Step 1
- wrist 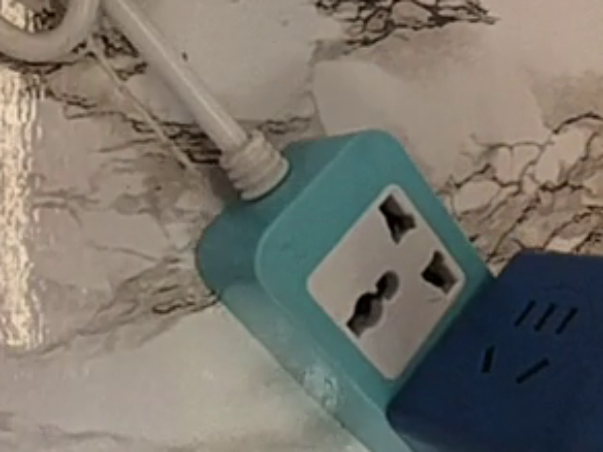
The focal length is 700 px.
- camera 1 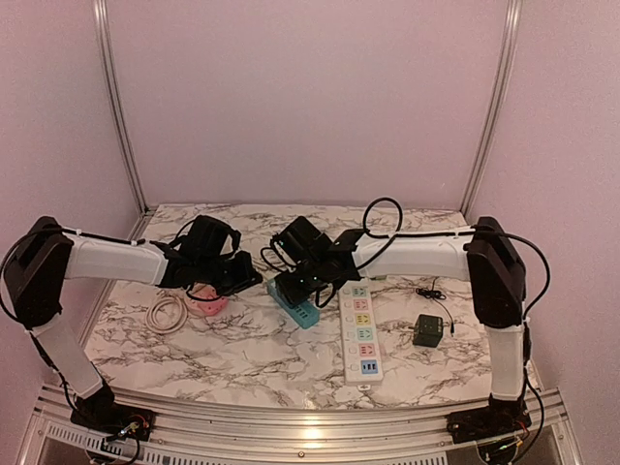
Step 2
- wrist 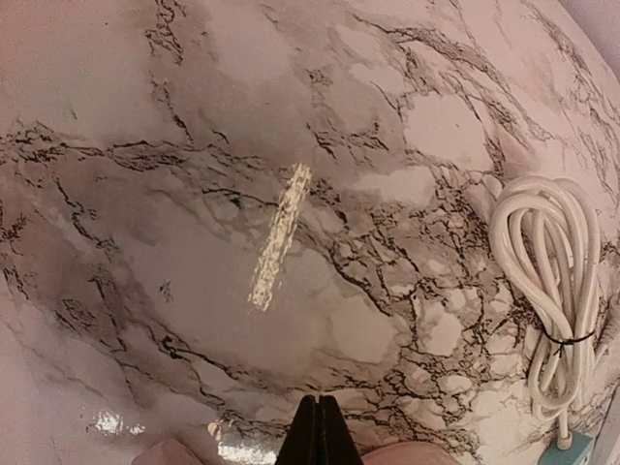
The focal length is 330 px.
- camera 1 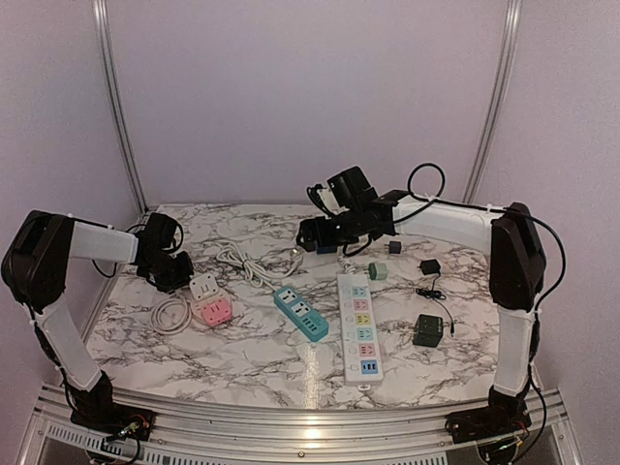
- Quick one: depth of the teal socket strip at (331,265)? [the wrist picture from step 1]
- 0.150 m
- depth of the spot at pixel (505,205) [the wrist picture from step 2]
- 0.134 m
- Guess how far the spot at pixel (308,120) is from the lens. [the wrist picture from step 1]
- 0.184 m
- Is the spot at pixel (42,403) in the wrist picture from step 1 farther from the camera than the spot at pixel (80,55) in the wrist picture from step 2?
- yes
